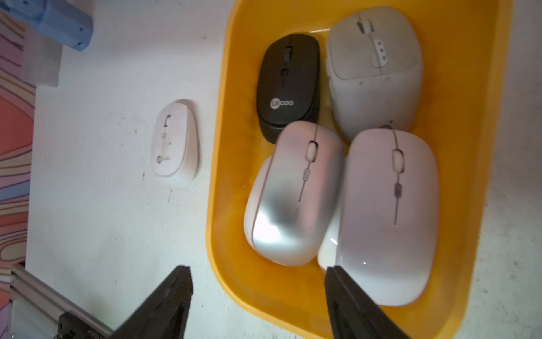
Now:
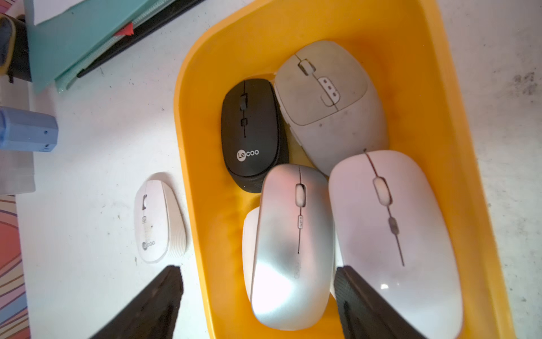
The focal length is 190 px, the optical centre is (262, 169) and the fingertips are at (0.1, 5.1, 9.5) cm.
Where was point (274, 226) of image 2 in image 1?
[282, 172]
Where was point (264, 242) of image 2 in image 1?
[270, 185]
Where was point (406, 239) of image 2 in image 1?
[404, 205]
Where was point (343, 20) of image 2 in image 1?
out of view
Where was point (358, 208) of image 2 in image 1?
[371, 170]
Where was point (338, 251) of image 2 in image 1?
[340, 206]
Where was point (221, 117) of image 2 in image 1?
[262, 63]
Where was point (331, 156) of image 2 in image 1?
[359, 117]
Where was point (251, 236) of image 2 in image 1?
[261, 177]
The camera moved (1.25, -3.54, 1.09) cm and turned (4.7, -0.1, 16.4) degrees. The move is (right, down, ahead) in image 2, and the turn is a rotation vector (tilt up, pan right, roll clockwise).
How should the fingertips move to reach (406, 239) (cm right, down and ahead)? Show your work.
Match in image 1: (404, 205)
Lens distortion: small
With the camera's turn undone = (404, 205) rotated by (-4.7, 0.1, -16.4) degrees = (413, 179)
Parallax in y = 179 - 239 = -60 px
Pixels from centre = 179 - 169 = 10 px
Depth = (focal length * move down - pixels from centre * move ahead) / parallax = (190 * (-3.54) - 10 * 1.09) / (-60) = (-672.6 - 10.9) / (-60) = -683.5 / (-60) = 11.4 cm
Right of the camera: about 8.7 cm
Down from the camera: about 4.0 cm
Offset = (right, down, depth) - fingertips = (8.7, 4.0, 11.4) - (0.1, 5.1, 9.5) = (8.6, -1.1, 1.9) cm
If I closed now, would that point be between the fingertips? no
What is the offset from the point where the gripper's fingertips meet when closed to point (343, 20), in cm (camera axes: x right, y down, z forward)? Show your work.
Match in image 1: out of view, so can't triangulate
Estimated depth: about 13.3 cm
Right of the camera: about 5.7 cm
Down from the camera: about -9.8 cm
Offset = (right, down, depth) - fingertips = (5.7, -9.8, 13.3) - (0.1, 5.1, 9.5) = (5.6, -14.9, 3.8) cm
If I closed now, would that point be between the fingertips? no
